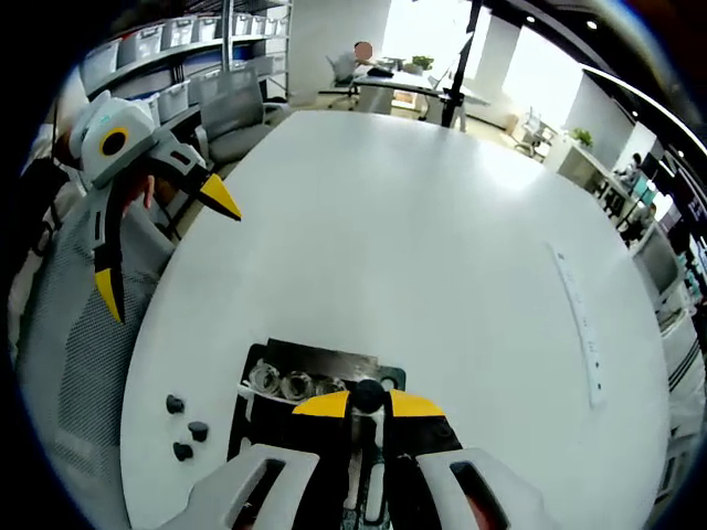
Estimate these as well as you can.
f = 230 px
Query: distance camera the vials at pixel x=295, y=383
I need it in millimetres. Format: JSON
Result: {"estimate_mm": 136}
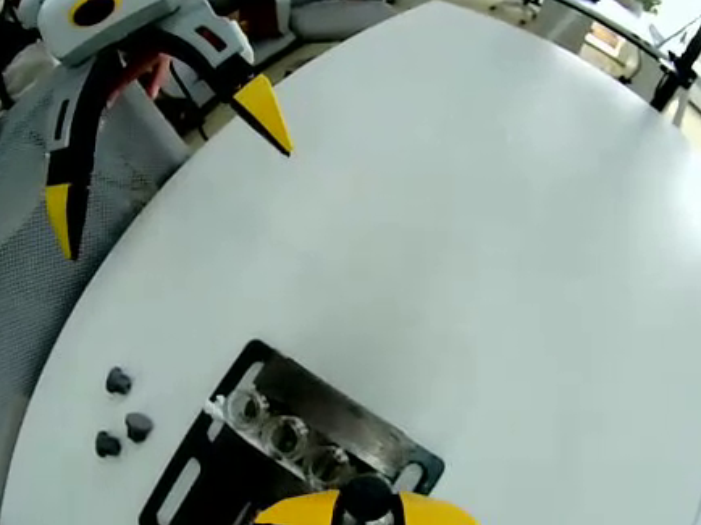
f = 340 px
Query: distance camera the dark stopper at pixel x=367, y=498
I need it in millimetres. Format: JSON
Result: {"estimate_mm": 101}
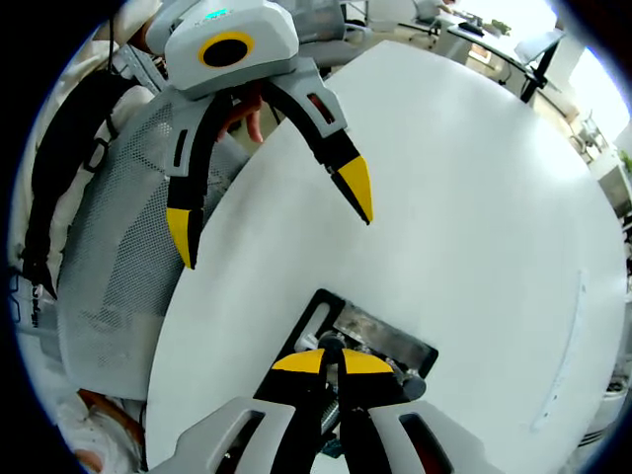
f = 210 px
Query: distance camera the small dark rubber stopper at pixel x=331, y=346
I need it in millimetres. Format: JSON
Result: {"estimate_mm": 120}
